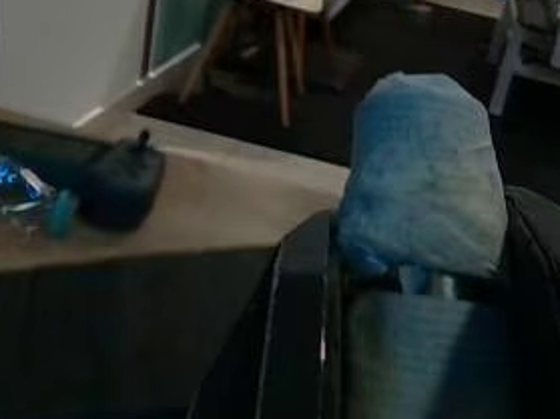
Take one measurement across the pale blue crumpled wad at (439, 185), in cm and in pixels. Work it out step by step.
True span ≈ 1.9 cm
Opposite edges: (350, 170), (505, 197)
Span in the image = √((505 − 350)² + (197 − 170)²) = 157 px
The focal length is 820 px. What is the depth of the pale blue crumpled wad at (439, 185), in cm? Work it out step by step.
Distance from the camera = focal length × true span ÷ span in the image = 820 × 1.9 ÷ 157 = 9.9 cm
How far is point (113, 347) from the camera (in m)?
0.379
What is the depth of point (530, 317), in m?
0.086
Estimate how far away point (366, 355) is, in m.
0.085
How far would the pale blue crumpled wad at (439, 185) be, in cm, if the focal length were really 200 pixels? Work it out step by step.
Distance from the camera = focal length × true span ÷ span in the image = 200 × 1.9 ÷ 157 = 2.4 cm
